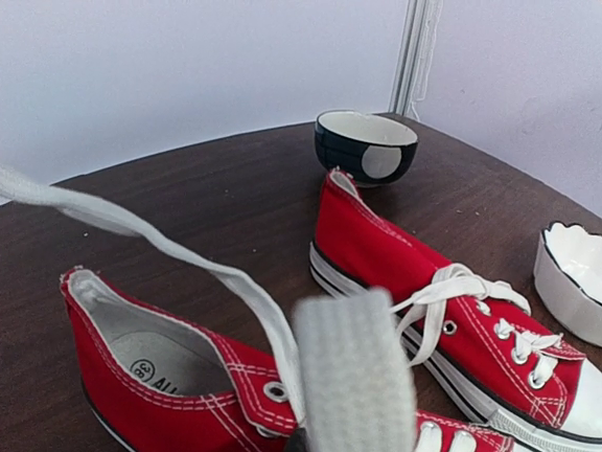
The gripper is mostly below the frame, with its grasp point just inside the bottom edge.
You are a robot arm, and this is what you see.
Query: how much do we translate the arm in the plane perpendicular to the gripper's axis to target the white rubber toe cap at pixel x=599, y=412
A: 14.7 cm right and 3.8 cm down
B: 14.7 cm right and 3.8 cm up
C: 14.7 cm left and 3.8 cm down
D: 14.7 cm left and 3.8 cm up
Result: A
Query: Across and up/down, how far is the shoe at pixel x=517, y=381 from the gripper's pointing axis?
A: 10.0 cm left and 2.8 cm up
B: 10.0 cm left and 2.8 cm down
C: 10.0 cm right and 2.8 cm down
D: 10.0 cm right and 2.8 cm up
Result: C
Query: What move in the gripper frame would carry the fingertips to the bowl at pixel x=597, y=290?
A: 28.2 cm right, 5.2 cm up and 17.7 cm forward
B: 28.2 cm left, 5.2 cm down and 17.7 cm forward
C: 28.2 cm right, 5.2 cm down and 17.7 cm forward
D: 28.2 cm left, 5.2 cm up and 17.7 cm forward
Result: C
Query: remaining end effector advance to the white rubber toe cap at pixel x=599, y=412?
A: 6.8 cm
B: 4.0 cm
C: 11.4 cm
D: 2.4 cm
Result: D
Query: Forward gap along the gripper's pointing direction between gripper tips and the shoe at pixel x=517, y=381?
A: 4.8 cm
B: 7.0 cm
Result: A
